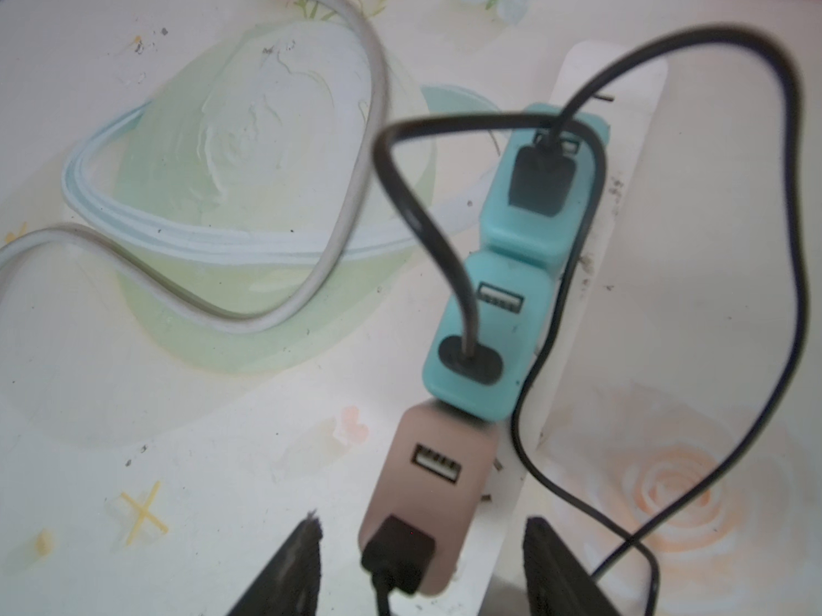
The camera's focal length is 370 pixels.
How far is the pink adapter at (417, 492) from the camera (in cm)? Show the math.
Physical span ≈ 2.6 cm
Opposite edges: (379, 478), (474, 513)
Span in pixels = √((474 − 379)² + (513 − 478)²) = 101 px
Distance from the camera = focal length × physical span ÷ span in pixels = 370 × 2.6 ÷ 101 = 9.5 cm
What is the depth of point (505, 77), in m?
0.186
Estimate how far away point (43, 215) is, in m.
0.234
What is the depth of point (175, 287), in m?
0.206
